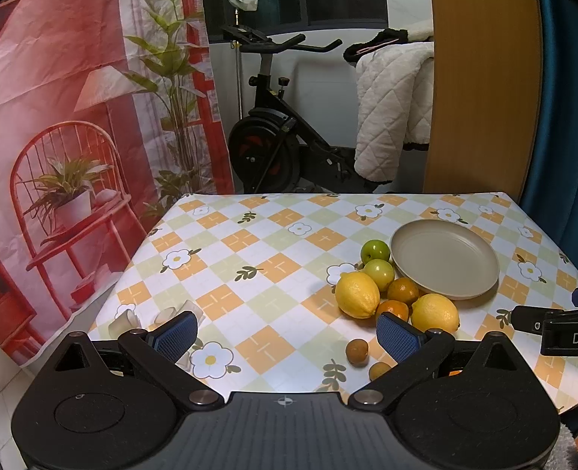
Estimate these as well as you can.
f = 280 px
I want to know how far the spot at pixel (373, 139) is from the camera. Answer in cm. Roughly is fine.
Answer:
It's about 90 centimetres away.
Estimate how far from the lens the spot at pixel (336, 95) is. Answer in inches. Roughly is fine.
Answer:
54 inches or so.
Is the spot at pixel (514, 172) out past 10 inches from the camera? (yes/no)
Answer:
yes
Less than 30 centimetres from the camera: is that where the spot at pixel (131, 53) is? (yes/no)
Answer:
no
